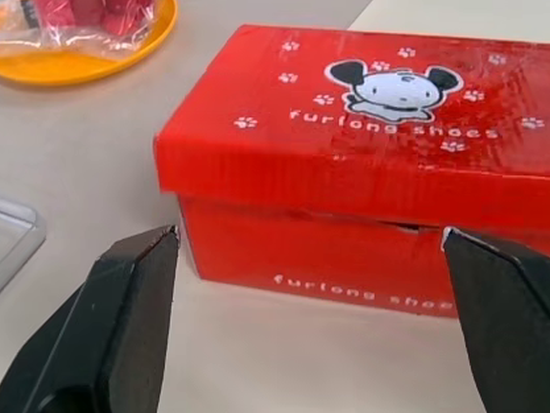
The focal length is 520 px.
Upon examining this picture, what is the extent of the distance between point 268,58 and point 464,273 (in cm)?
22.4

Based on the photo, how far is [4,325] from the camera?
29.0cm

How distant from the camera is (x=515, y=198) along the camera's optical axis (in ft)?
0.708

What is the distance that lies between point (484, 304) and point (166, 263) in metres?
0.055

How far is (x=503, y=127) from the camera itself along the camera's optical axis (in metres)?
0.239

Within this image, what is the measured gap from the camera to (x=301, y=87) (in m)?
0.268

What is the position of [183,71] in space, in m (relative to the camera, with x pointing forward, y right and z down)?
(0.448, -0.078, -0.116)

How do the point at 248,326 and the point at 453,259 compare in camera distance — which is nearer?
the point at 453,259

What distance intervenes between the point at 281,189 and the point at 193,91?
7.5 centimetres

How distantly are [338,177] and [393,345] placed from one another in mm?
110

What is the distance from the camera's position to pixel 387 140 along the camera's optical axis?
23.0 centimetres

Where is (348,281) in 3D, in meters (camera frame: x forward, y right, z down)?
(0.277, 0.039, 0.040)

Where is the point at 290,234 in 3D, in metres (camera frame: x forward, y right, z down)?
(0.259, 0.008, 0.014)

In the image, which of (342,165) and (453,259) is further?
(342,165)

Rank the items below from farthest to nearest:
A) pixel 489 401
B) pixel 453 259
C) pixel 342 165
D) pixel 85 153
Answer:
pixel 85 153, pixel 342 165, pixel 453 259, pixel 489 401

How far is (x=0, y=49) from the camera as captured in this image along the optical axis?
434 millimetres

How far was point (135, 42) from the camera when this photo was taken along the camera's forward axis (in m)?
0.456

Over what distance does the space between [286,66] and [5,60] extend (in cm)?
28.7

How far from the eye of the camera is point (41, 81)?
0.413 meters

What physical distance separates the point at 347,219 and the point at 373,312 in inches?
2.99

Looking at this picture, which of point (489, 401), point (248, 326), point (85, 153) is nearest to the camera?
point (489, 401)

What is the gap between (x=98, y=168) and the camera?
37.2cm

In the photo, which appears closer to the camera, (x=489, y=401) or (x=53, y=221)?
(x=489, y=401)
